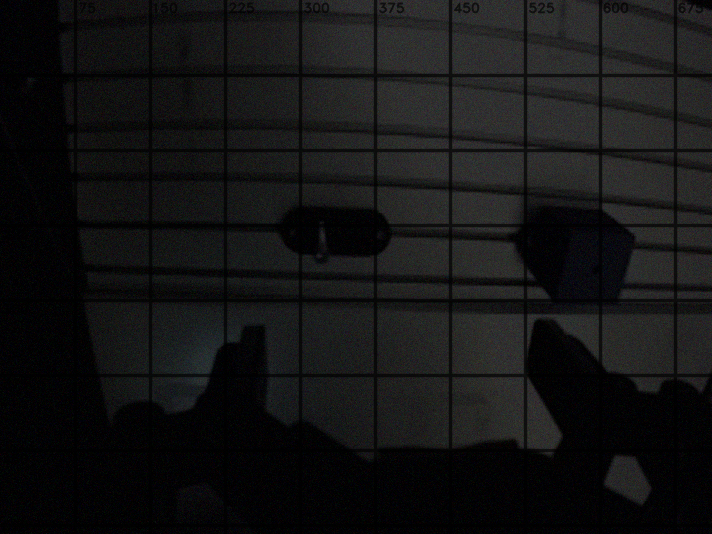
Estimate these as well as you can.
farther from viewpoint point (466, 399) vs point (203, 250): point (466, 399)
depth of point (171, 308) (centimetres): 53
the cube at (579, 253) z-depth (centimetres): 47
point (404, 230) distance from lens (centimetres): 54
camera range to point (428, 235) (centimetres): 54
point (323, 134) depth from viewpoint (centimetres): 48
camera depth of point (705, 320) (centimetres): 60
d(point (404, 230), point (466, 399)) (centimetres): 22
